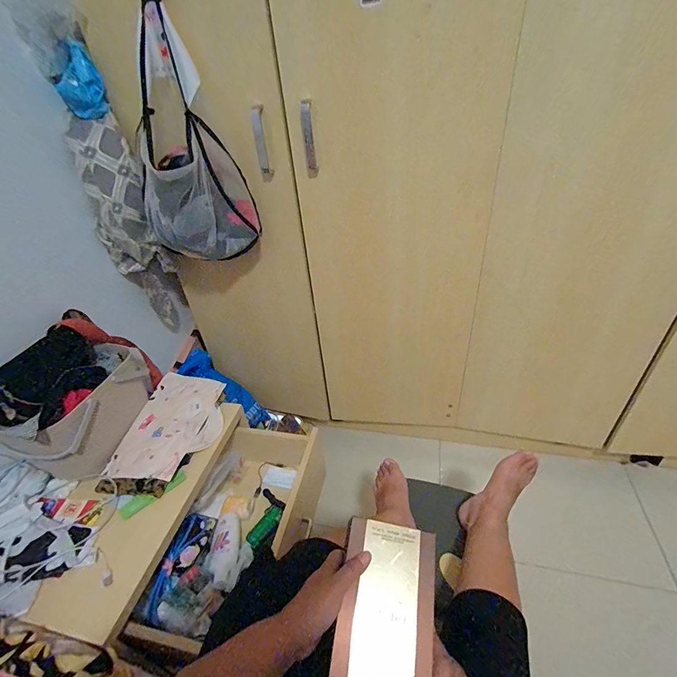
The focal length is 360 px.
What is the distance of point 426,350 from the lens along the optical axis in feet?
3.571

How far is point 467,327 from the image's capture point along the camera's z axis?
997mm

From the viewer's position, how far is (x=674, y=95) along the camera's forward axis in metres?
0.631

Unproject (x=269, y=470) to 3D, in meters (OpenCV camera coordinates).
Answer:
(-0.185, 0.350, 0.955)

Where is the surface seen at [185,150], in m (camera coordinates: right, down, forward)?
(-0.310, -0.381, 0.729)

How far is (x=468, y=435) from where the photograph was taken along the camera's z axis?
1233 mm

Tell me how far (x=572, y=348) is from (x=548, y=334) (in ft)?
0.230

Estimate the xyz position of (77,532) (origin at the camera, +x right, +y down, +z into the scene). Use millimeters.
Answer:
(-488, 363, 672)

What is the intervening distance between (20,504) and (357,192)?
963mm

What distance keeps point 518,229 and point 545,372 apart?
436 millimetres

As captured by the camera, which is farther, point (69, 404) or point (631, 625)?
point (631, 625)

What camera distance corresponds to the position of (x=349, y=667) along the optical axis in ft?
1.273

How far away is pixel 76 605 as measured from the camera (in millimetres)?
581

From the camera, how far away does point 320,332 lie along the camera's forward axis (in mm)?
1112

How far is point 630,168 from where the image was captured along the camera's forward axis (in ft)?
2.318

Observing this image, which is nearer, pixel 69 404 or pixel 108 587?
pixel 108 587

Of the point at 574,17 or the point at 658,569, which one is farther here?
the point at 658,569

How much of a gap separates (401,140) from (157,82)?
51.4cm

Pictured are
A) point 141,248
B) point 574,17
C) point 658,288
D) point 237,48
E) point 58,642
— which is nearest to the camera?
point 58,642

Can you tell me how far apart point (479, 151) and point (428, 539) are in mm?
723

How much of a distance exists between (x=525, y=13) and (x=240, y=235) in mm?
678

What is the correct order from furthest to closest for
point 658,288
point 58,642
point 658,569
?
point 658,569, point 658,288, point 58,642

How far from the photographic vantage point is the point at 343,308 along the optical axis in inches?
41.53
